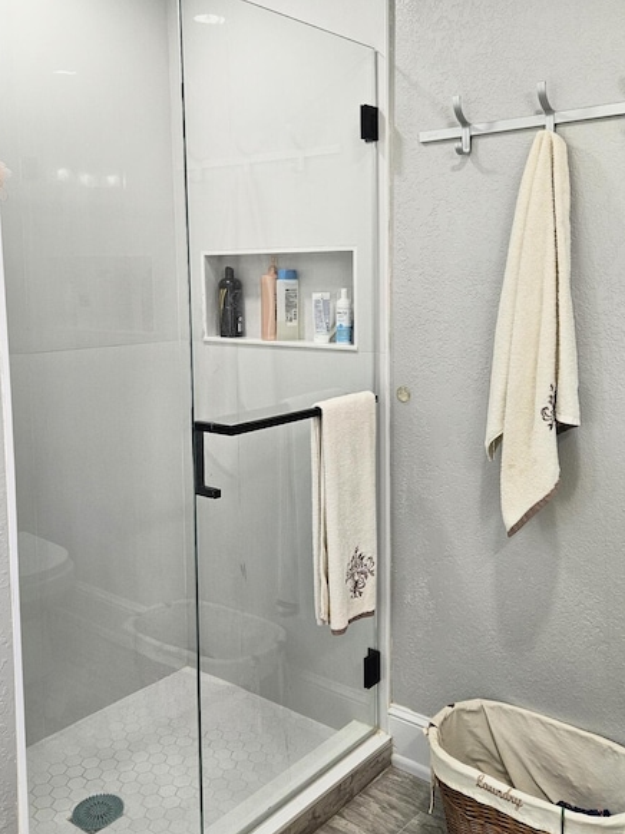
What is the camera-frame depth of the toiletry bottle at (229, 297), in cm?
174.7
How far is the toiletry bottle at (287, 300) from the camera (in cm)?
190.6
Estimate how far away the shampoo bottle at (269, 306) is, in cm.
185.0
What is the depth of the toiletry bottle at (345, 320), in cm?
199.8
